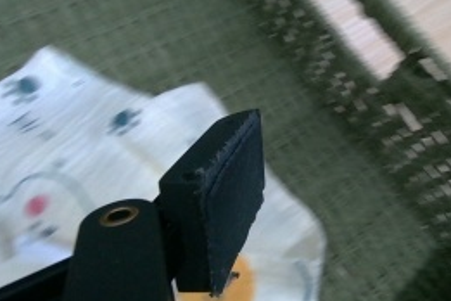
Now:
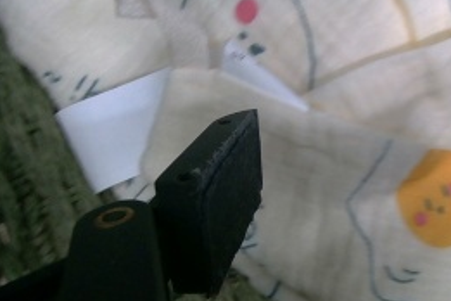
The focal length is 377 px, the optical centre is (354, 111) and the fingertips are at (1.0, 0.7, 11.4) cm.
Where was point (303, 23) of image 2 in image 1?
[82, 202]
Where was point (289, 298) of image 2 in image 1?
out of view
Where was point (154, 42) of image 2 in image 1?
out of view
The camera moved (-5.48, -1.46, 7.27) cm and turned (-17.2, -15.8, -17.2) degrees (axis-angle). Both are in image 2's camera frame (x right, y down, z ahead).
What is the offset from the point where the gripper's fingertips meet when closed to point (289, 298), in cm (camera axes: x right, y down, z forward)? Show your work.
In image 1: out of view, so can't triangulate
Depth ≈ 14.5 cm
Right of the camera = (x - centre x) · depth / focal length = (289 - 354) · 14.5 / 377 = -2.5 cm
Down from the camera = (y - centre y) · depth / focal length = (298 - 111) · 14.5 / 377 = 7.2 cm
From the fingertips = (right, down, depth) - fingertips = (-2.5, 7.2, 14.5) - (1.0, 0.7, 11.4) = (-3.5, 6.5, 3.1) cm
Would the fingertips close on that exact spot? no
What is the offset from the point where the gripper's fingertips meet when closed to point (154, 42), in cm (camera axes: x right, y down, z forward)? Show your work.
In image 1: out of view, so can't triangulate
Depth ≈ 14.6 cm
Right of the camera = (x - centre x) · depth / focal length = (154 - 354) · 14.6 / 377 = -7.7 cm
Down from the camera = (y - centre y) · depth / focal length = (42 - 111) · 14.6 / 377 = -2.7 cm
From the fingertips = (right, down, depth) - fingertips = (-7.7, -2.7, 14.6) - (1.0, 0.7, 11.4) = (-8.7, -3.4, 3.2) cm
Would the fingertips close on that exact spot? no
